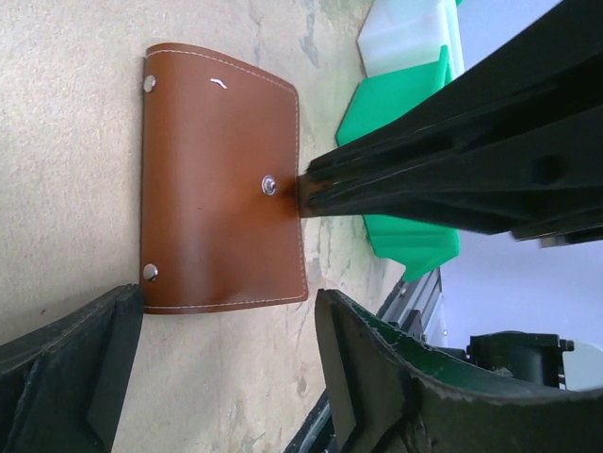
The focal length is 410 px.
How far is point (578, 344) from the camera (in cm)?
34.5
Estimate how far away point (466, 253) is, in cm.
66.0
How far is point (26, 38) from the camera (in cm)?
12.6
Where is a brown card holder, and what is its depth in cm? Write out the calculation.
Position in the image: (220, 264)
Edges: (212, 51), (225, 309)
Apparent span = √((225 - 212)² + (309 - 51)²) = 258 px
Physical span ≈ 10.3 cm
Depth = focal length × physical span / apparent span = 410 × 10.3 / 258 = 16.4 cm
